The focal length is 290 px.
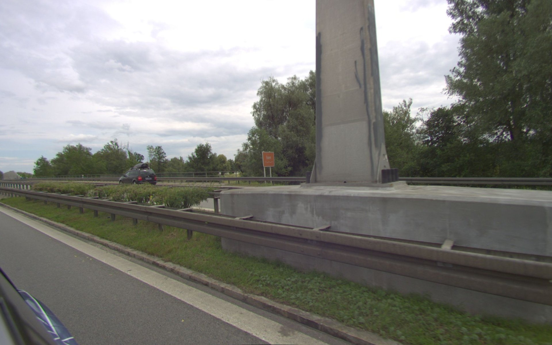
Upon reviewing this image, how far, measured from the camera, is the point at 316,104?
13.8ft

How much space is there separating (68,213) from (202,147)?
43997 mm

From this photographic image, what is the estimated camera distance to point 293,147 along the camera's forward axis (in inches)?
1765

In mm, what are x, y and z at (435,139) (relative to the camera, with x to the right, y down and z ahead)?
(20316, -3808, 35576)

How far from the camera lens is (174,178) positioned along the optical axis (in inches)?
1245

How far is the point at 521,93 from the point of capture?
28527 millimetres

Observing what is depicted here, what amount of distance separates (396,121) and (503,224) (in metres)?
37.2

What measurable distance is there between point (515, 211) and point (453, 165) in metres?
31.9

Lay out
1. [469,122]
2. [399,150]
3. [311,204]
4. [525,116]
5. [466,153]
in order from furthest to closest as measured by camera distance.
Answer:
[399,150] > [469,122] > [466,153] > [525,116] > [311,204]

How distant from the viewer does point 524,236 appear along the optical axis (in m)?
2.38

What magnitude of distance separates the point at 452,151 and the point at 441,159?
1915 mm

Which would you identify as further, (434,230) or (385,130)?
(385,130)

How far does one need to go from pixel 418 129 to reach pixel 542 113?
13.6 meters

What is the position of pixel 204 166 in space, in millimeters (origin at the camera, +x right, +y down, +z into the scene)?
(-12415, -889, 53215)

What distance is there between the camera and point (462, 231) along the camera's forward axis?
265 centimetres

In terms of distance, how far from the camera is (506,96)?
27.4 m

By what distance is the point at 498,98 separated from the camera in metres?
26.8

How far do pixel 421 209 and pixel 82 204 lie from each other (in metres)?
8.82

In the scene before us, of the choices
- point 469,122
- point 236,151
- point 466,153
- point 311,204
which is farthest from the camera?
point 236,151

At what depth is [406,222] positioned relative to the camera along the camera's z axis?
2.97 m

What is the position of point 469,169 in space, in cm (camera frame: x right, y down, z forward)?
(2002, -23, 2901)

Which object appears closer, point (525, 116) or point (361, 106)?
point (361, 106)
